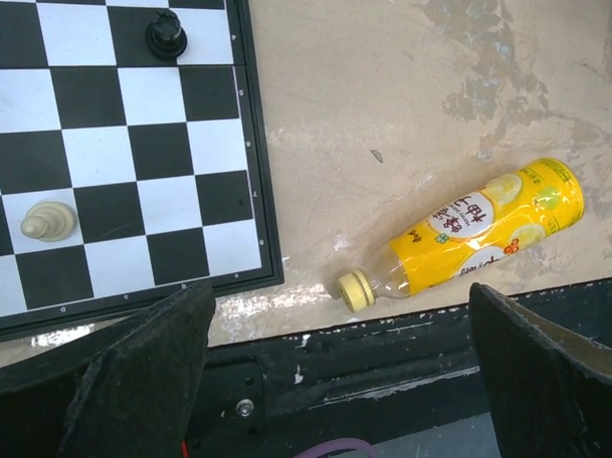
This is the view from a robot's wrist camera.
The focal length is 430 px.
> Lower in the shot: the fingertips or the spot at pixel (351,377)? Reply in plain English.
The spot at pixel (351,377) is lower in the shot.
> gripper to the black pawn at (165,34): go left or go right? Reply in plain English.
To bring the tool in line with the black pawn at (165,34), nudge it left.
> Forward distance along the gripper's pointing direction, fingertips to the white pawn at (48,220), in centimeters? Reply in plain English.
Along where the gripper points, the separation between its tips and the white pawn at (48,220) is 7.6 centimeters.
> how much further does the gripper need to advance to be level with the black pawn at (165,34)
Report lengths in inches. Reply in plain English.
The forward distance from the fingertips along the approach axis to the black pawn at (165,34) is 6.4 inches.
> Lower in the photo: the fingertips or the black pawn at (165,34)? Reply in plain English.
The fingertips are lower in the photo.
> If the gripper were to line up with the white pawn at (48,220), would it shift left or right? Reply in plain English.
From the hand's current position, the white pawn at (48,220) is to the left.
